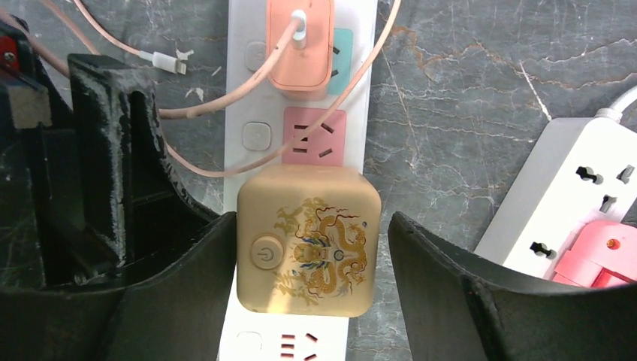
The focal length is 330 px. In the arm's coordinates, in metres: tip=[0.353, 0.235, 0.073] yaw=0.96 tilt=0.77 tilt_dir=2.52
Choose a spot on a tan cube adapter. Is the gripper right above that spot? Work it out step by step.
Tan cube adapter: pixel (307, 248)
Spot straight below the gripper: (313, 218)
Gap right in the picture ≈ -0.002 m
Gap up in the picture ≈ -0.005 m
Picture right, in the arm's axes = (cos(yaw), sin(yaw)) = (cos(0.96), sin(0.96)) = (0.574, 0.819)
Picture up, in the arm's axes = (-sin(yaw), cos(yaw)) = (-0.819, 0.574)
Move = gap right · picture right + gap up · picture up = -0.002 · (0.574, 0.819) + (-0.005) · (-0.819, 0.574) = (0.003, -0.005) m
New position = tip + move = (0.353, 0.235) + (0.003, -0.005) = (0.356, 0.230) m
Distance to move = √(0.003² + (-0.005)²) = 0.006 m
Lined up (within 0.02 m)? 0.006 < 0.02, so yes
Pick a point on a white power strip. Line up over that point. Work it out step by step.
White power strip: pixel (301, 342)
Spot straight below the gripper: (313, 218)
Gap right in the picture ≈ -0.007 m
Gap up in the picture ≈ -0.086 m
Picture right, in the arm's axes = (cos(yaw), sin(yaw)) = (cos(0.96), sin(0.96)) = (0.574, 0.819)
Picture up, in the arm's axes = (-sin(yaw), cos(yaw)) = (-0.819, 0.574)
Move = gap right · picture right + gap up · picture up = -0.007 · (0.574, 0.819) + (-0.086) · (-0.819, 0.574) = (0.066, -0.055) m
New position = tip + move = (0.353, 0.235) + (0.066, -0.055) = (0.419, 0.180) m
Distance to move = √(0.066² + (-0.055)²) = 0.086 m
Already lined up (within 0.02 m)? 0.086 ≥ 0.02, so no
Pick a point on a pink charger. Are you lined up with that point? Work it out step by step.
Pink charger: pixel (301, 45)
Spot straight below the gripper: (313, 218)
Gap right in the picture ≈ -0.005 m
Gap up in the picture ≈ 0.073 m
Picture right, in the arm's axes = (cos(yaw), sin(yaw)) = (cos(0.96), sin(0.96)) = (0.574, 0.819)
Picture up, in the arm's axes = (-sin(yaw), cos(yaw)) = (-0.819, 0.574)
Move = gap right · picture right + gap up · picture up = -0.005 · (0.574, 0.819) + 0.073 · (-0.819, 0.574) = (-0.063, 0.038) m
New position = tip + move = (0.353, 0.235) + (-0.063, 0.038) = (0.290, 0.273) m
Distance to move = √((-0.063)² + 0.038²) = 0.074 m
Lined up (within 0.02 m)? 0.074 ≥ 0.02, so no
